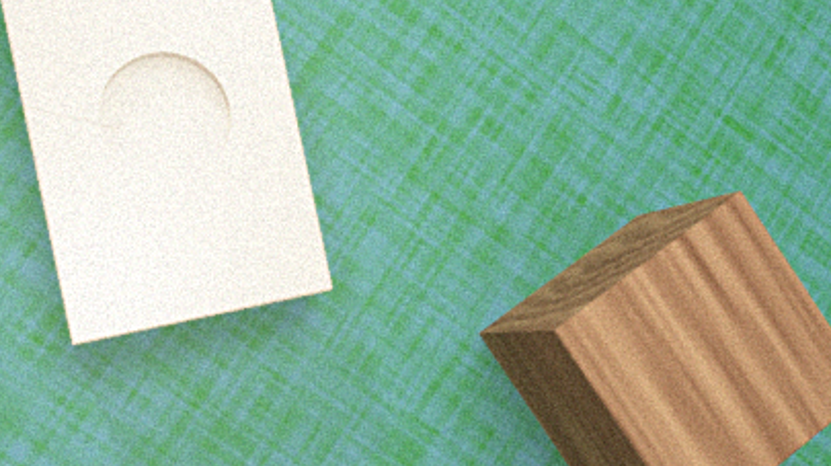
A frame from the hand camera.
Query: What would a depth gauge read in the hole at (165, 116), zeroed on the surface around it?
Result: Approx. 0.5 centimetres.
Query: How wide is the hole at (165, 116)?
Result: Approx. 3.0 centimetres.
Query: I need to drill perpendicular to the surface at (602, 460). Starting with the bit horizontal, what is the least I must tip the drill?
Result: Approx. 0 deg.
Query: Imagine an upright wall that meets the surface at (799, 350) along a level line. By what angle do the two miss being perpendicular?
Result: Approx. 0 deg.
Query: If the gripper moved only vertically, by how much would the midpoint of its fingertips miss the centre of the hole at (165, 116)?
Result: Approx. 9.8 centimetres.
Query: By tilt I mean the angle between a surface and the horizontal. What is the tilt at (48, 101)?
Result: Approx. 0 deg.
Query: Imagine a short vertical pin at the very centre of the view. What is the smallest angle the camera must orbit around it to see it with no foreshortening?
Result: Approx. 74 deg.
